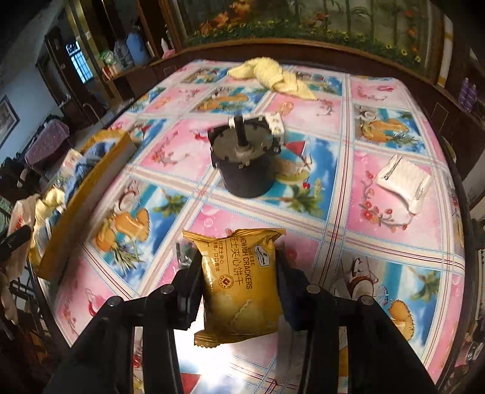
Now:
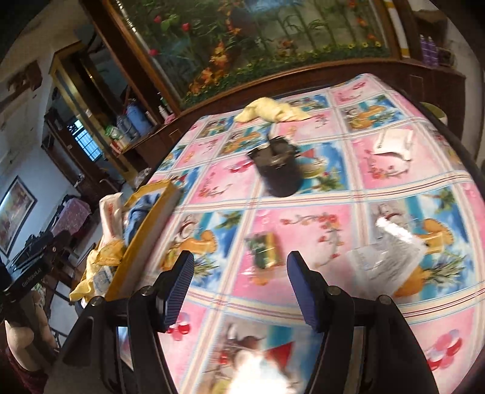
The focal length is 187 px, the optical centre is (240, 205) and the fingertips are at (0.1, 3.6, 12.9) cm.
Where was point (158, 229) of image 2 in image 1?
[101, 189]
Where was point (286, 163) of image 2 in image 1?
[252, 163]
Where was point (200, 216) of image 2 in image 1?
[144, 186]
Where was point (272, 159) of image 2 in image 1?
[237, 150]
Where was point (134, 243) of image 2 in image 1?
[71, 205]
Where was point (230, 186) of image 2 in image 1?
[187, 157]
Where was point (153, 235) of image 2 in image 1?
[93, 198]
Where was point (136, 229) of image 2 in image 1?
[76, 188]
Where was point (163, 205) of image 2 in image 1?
[110, 162]
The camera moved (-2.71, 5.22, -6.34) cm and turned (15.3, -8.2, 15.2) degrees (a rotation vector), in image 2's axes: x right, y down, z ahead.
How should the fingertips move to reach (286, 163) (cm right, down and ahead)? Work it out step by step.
Same point in image 1: (252, 163)
Lens distortion: small
Corrected for the turn = (252, 163) rotated by (-15.3, 8.2, -15.2) degrees = (274, 208)
Shift in y = 208 - 163 = 45 px
Pixels from centre = 208 - 205 = 3 px
Depth = (focal length · move down - pixels from centre · move ahead) / shift = (187 · 5.22 - 3 · (-6.34)) / 45 = (976.14 - (-19.02)) / 45 = 995.16 / 45 = 22.1 cm
Right of the camera ≈ 5.7 cm
Down from the camera ≈ -5.2 cm
From the fingertips = (right, down, depth) - fingertips = (5.7, -5.2, 22.1) - (0.1, 3.6, 12.9) = (5.6, -8.8, 9.2) cm
Would the fingertips close on that exact spot? no
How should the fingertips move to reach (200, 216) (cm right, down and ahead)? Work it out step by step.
Same point in image 1: (144, 186)
Lens distortion: significant, but it mostly cancels in the depth
Corrected for the turn = (144, 186) rotated by (-15.3, 8.2, -15.2) degrees = (179, 257)
Shift in y = 257 - 216 = 41 px
Pixels from centre = 257 - 205 = 52 px
Depth = (focal length · move down - pixels from centre · move ahead) / shift = (187 · 5.22 - 52 · (-6.34)) / 41 = (976.14 - (-329.68)) / 41 = 1305.82 / 41 = 31.8 cm
Right of the camera = (x - centre x) · depth / focal length = (200 - 240) · 31.8 / 187 = -6.8 cm
Down from the camera = (y - centre y) · depth / focal length = (216 - 205) · 31.8 / 187 = 1.9 cm
From the fingertips = (right, down, depth) - fingertips = (-6.8, 1.9, 31.8) - (0.1, 3.6, 12.9) = (-6.9, -1.7, 18.9) cm
Would the fingertips close on that exact spot? no
